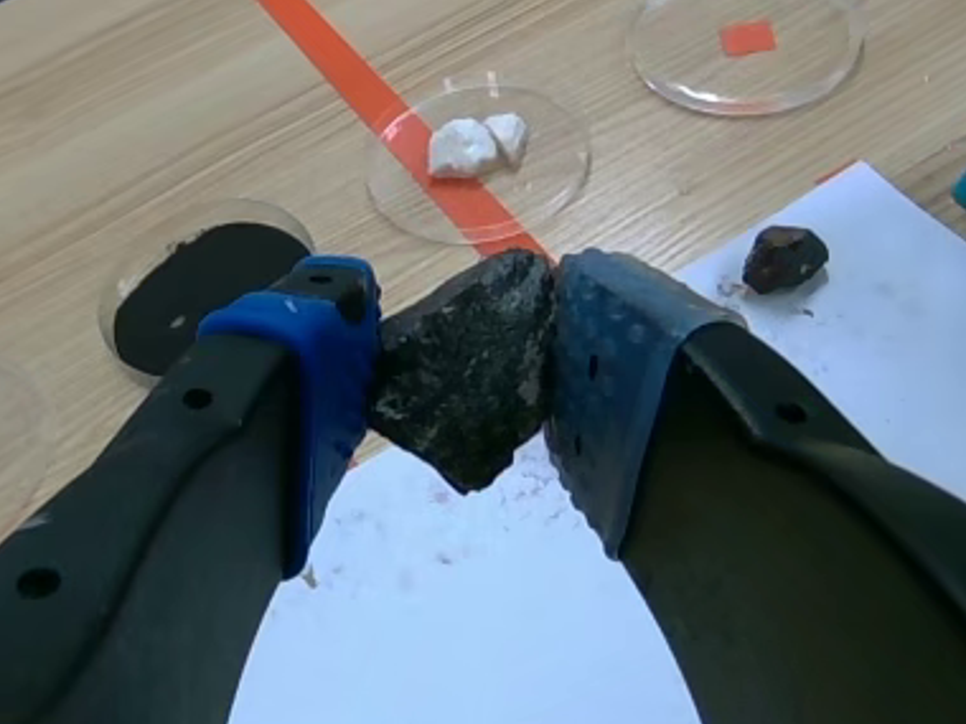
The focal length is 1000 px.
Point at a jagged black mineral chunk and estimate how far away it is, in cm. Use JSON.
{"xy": [456, 402], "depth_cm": 13.0}
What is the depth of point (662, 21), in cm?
43.5
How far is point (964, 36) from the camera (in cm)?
39.2
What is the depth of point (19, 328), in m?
0.400
